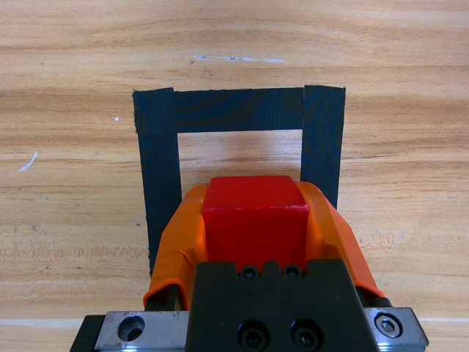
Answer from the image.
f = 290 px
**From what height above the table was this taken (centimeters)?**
The camera is at 14.5 centimetres.

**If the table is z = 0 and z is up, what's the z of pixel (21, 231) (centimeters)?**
It's 0.0 centimetres up.

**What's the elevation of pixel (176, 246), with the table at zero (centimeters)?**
Its height is 5.6 centimetres.

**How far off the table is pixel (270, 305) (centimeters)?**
Its height is 9.1 centimetres.

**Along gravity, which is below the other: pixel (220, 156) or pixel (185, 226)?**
Pixel (220, 156) is lower.

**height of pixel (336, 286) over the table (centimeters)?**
Its height is 8.4 centimetres.

